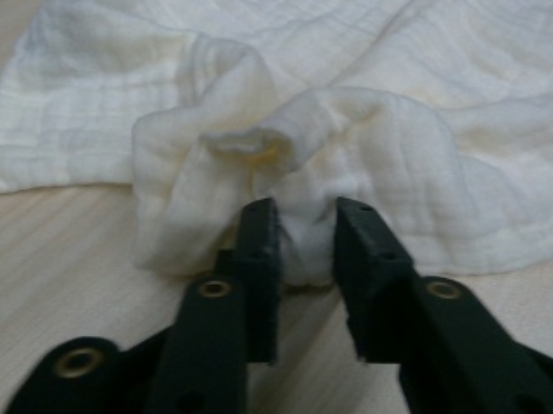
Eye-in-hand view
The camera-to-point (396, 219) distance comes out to 0.100 metres.
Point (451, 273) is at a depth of 0.099 metres.
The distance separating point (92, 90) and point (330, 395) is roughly 0.118 metres.
